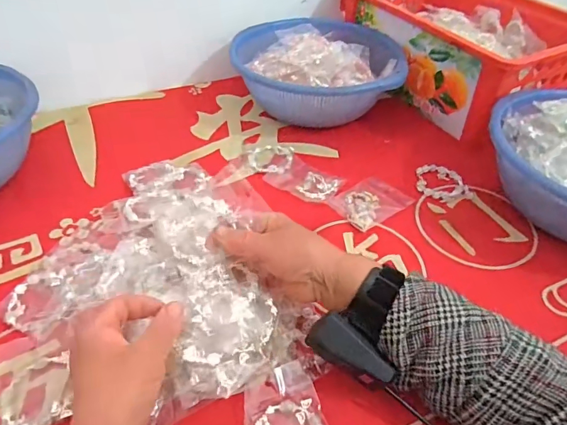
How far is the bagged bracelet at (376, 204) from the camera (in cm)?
52.2
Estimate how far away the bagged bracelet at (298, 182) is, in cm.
54.1
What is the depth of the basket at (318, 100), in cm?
65.6
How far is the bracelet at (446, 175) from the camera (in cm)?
55.2
